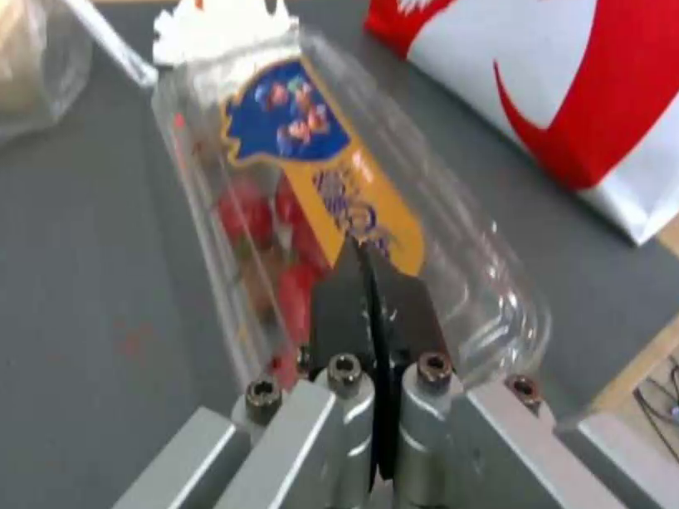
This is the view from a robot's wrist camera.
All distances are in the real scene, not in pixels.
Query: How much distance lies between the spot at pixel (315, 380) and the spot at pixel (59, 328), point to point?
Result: 130mm
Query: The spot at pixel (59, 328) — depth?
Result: 163mm
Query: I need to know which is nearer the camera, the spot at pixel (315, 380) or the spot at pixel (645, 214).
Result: the spot at pixel (315, 380)
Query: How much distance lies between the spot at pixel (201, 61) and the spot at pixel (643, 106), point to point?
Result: 283mm
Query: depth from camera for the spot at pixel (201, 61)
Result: 273mm
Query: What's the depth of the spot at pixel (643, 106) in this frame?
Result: 258mm
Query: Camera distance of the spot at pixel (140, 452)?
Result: 142mm
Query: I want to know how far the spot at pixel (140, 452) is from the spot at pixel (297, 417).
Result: 94mm
